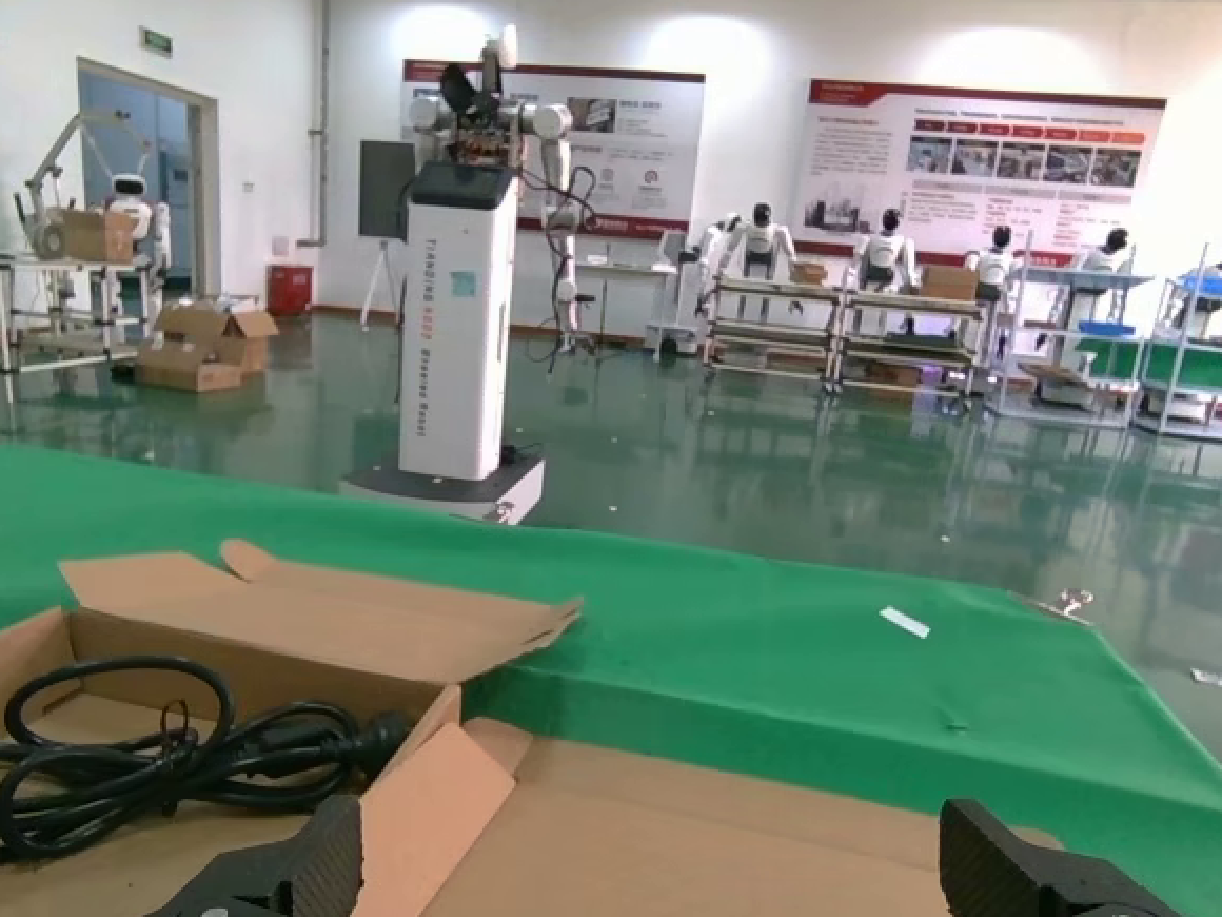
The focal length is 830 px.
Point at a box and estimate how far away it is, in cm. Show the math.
Position in the image: (100, 237)
Edge pixels: (64, 234), (131, 239)
Size in pixels = √((131 − 64)² + (239 − 234)²) = 67 px
Actual size ≈ 36.4 cm
Depth = focal length × actual size / size in pixels = 830 × 36.4 / 67 = 450.9 cm
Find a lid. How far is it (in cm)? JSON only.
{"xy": [365, 622], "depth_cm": 56.6}
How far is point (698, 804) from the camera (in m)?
0.436
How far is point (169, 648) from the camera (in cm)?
47.9
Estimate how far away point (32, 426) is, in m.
3.752
